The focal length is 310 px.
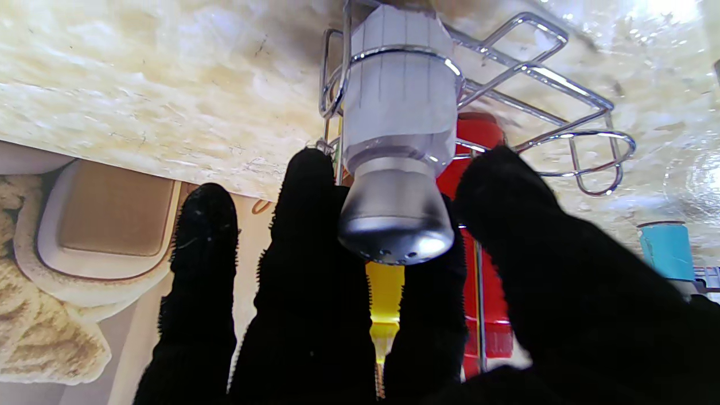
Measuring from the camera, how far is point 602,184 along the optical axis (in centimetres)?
29.5

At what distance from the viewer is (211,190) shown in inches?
3.68

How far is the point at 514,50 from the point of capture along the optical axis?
144 millimetres

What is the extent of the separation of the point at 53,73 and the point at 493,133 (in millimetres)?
264

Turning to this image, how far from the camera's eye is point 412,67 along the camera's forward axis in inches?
4.05

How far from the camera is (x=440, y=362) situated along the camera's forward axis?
0.337ft

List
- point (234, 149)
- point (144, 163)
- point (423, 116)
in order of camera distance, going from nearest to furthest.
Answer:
1. point (423, 116)
2. point (234, 149)
3. point (144, 163)

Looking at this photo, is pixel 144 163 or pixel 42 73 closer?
pixel 42 73

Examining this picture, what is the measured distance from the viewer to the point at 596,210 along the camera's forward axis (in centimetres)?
37.0

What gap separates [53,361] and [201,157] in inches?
7.93

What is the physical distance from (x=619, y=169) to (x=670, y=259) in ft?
0.71

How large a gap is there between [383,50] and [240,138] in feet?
0.57

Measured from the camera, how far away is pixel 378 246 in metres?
0.10

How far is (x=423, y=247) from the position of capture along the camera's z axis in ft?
0.30

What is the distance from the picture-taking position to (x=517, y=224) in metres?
0.07

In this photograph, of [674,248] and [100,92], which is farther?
[674,248]

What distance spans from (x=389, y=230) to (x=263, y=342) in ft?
0.15

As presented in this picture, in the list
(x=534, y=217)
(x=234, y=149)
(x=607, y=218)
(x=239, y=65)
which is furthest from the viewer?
(x=607, y=218)

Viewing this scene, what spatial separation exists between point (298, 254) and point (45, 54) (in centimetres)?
19.1

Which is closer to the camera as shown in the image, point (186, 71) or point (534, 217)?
point (534, 217)

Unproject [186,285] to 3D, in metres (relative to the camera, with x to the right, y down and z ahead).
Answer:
(-0.051, 0.024, 0.089)

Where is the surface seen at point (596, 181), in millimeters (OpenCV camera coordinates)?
(213, -19, 289)

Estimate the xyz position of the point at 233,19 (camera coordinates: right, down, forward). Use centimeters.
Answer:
(-5.5, -8.0, 13.4)
